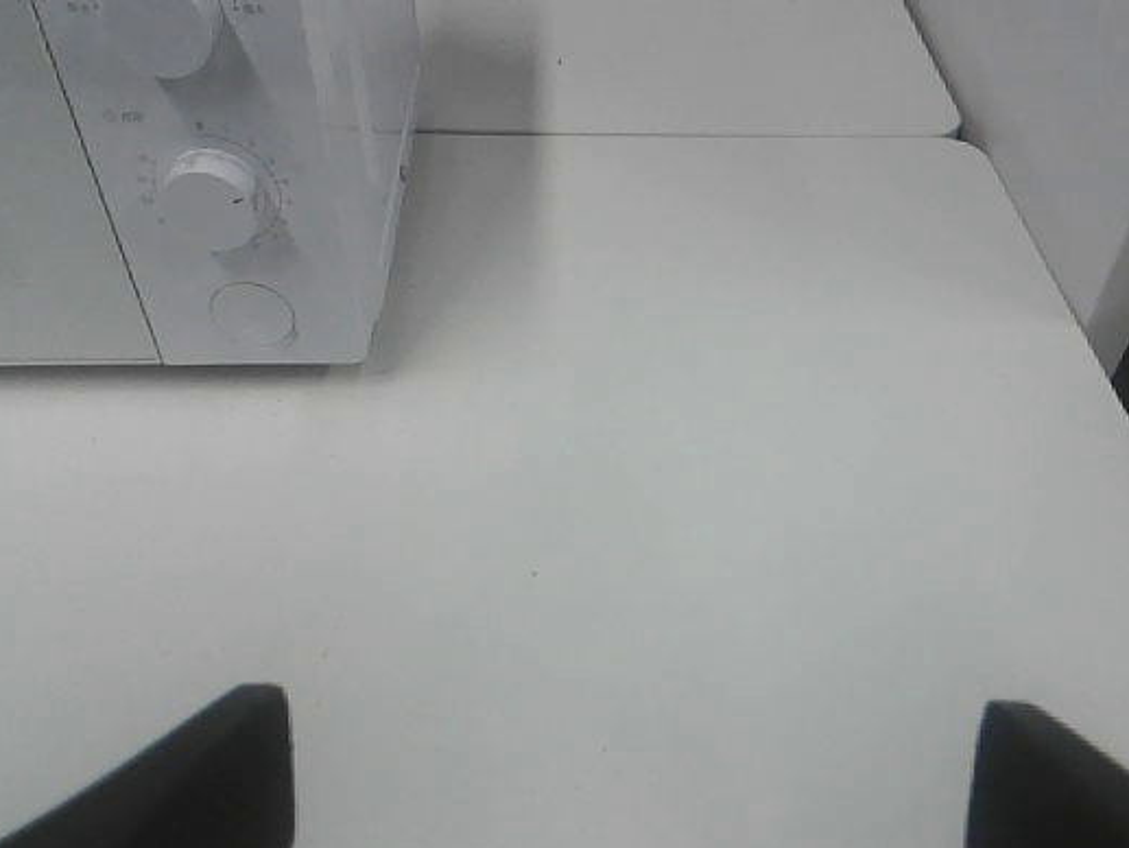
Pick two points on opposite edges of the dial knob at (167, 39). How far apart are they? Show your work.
Real size ≈ 3.6 cm
Endpoints: (110, 39), (215, 39)
Size in the image = 215 − 110 = 105 px
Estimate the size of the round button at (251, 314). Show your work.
Real size ≈ 3.5 cm
Endpoints: (212, 314), (293, 314)
Size in the image = 293 − 212 = 81 px
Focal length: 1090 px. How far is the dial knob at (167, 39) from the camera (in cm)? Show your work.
Depth = focal length × real size ÷ size in the image = 1090 × 3.6 ÷ 105 = 37.4 cm
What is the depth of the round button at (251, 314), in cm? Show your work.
Depth = focal length × real size ÷ size in the image = 1090 × 3.5 ÷ 81 = 47.1 cm
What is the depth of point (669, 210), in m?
0.644
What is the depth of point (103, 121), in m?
0.420
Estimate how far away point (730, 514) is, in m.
0.478
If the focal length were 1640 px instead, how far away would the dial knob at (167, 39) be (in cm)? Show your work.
Depth = focal length × real size ÷ size in the image = 1640 × 3.6 ÷ 105 = 56.2 cm
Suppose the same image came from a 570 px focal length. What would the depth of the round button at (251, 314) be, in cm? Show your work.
Depth = focal length × real size ÷ size in the image = 570 × 3.5 ÷ 81 = 24.6 cm
